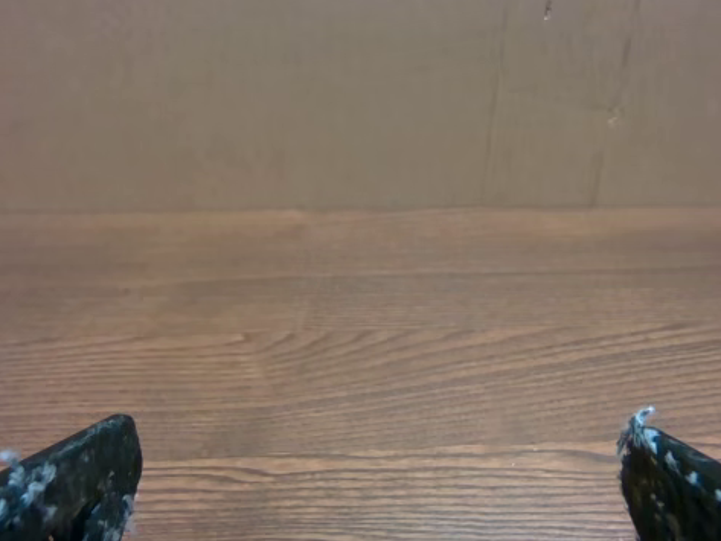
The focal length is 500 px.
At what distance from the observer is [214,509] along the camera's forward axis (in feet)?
0.891

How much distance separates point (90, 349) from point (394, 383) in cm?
23.7

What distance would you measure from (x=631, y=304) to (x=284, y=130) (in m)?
0.415

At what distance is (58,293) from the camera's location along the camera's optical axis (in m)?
0.468

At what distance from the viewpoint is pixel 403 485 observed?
28.1cm

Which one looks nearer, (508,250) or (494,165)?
(508,250)

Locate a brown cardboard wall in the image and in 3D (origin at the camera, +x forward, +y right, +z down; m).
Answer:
(387, 87), at (0.561, 0.032, -0.208)

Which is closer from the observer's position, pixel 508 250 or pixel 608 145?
pixel 508 250

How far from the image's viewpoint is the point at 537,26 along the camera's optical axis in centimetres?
53.0

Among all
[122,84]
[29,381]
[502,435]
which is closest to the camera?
[502,435]

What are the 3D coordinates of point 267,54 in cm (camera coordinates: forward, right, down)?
(54.4, -10.0, -23.6)

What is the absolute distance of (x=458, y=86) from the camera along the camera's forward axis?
0.560 m

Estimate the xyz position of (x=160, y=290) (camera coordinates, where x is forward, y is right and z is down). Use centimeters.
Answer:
(46.8, -18.3, 1.8)

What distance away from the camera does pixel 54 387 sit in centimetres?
35.9

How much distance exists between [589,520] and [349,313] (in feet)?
0.784

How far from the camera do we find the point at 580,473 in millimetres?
283

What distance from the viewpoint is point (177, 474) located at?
29.2 cm

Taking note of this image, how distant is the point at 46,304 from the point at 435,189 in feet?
1.405
